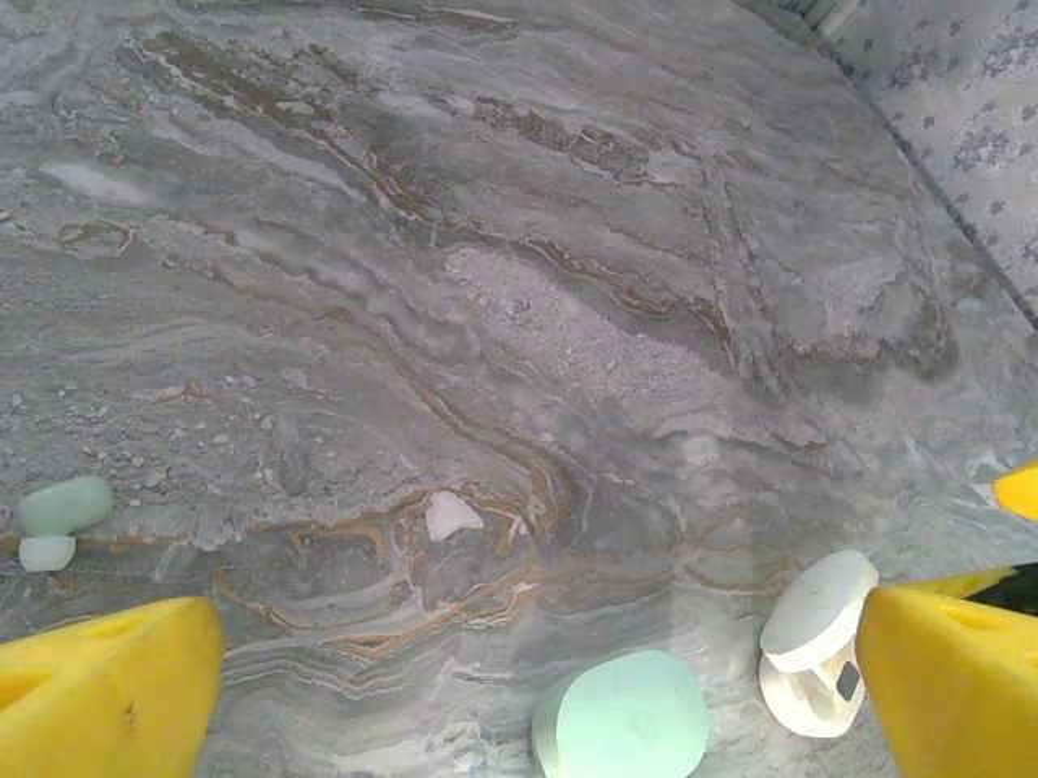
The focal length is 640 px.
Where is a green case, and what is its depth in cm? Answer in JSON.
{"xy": [625, 722], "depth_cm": 19.8}
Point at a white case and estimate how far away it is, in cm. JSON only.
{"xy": [819, 641], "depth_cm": 22.3}
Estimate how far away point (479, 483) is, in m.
0.244
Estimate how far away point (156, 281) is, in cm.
22.6
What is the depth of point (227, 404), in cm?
21.7
